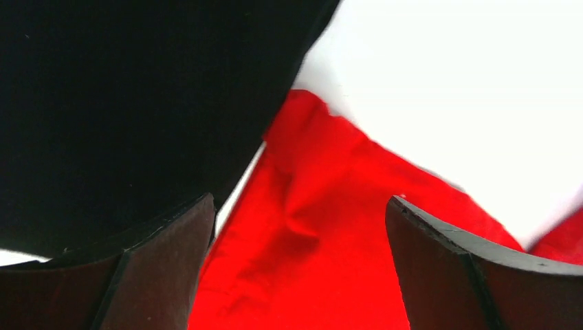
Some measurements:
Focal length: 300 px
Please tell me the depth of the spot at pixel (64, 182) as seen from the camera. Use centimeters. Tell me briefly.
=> Close to 14.2 cm.
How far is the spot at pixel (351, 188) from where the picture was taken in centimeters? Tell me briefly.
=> 21.9 cm, roughly.
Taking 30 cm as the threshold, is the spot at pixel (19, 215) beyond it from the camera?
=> no
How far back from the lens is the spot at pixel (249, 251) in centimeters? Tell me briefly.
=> Maybe 20.6 cm.
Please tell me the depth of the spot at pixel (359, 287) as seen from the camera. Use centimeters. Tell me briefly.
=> Looks like 25.3 cm.
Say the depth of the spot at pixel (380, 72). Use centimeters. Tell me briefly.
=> It's roughly 19.6 cm from the lens.
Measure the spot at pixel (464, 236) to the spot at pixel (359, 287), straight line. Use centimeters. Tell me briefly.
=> It's about 18.0 cm.
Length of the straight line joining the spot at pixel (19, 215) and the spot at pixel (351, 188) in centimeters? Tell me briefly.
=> Estimated: 19.0 cm.
